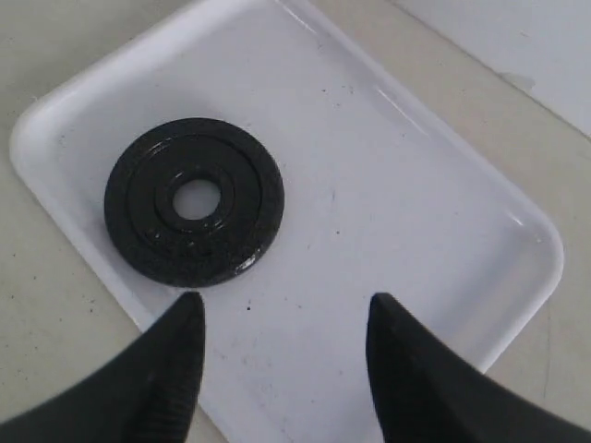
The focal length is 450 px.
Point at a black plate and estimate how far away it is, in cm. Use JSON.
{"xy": [194, 253], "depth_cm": 23.1}
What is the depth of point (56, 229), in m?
0.248
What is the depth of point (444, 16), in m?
0.294
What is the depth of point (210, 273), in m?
0.226
